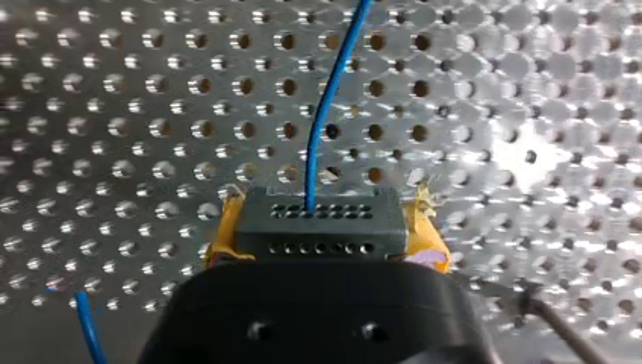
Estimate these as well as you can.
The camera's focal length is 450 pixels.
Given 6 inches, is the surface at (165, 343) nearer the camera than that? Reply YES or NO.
YES

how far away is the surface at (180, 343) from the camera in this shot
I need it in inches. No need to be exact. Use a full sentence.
The distance between the lens and the surface at (180, 343) is 3 inches.

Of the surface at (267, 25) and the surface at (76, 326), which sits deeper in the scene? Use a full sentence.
Of the two, the surface at (267, 25) and the surface at (76, 326), the farther is the surface at (76, 326).

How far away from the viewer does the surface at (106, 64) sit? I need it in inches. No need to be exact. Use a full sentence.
In this image, the depth of the surface at (106, 64) is roughly 8 inches.

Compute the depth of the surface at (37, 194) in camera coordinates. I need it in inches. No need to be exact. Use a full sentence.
The distance between the lens and the surface at (37, 194) is 9 inches.

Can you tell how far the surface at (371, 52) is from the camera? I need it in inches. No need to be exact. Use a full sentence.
From the viewpoint of this photo, the surface at (371, 52) is 8 inches away.

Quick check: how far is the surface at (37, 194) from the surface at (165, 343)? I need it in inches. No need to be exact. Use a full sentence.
In the real scene, the surface at (37, 194) and the surface at (165, 343) are separated by 8 inches, point to point.

